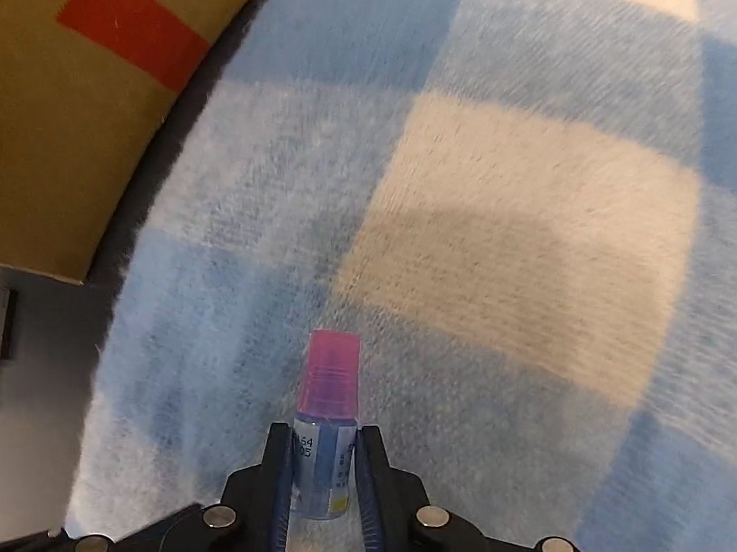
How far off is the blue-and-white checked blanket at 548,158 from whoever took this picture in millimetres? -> From the lens, the blue-and-white checked blanket at 548,158 is about 132 mm away.
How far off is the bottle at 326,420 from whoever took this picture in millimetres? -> From the lens, the bottle at 326,420 is about 111 mm away.
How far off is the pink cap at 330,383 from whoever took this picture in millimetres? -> From the lens, the pink cap at 330,383 is about 116 mm away.
